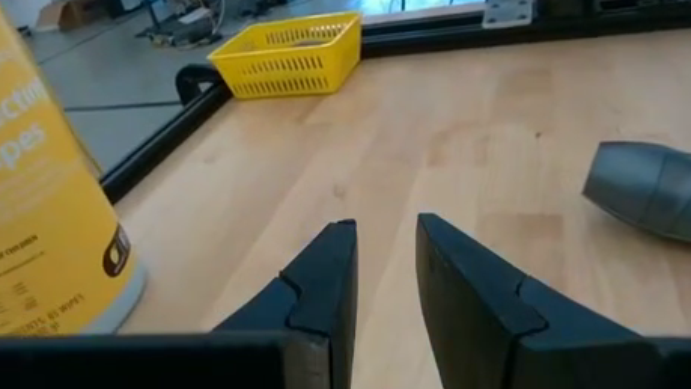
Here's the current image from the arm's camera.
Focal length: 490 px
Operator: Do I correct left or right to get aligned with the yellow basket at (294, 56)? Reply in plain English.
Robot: Horizontally, the yellow basket is offset from the gripper to the left.
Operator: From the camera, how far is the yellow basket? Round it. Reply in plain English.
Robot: The camera sees the yellow basket at a depth of 49 cm.
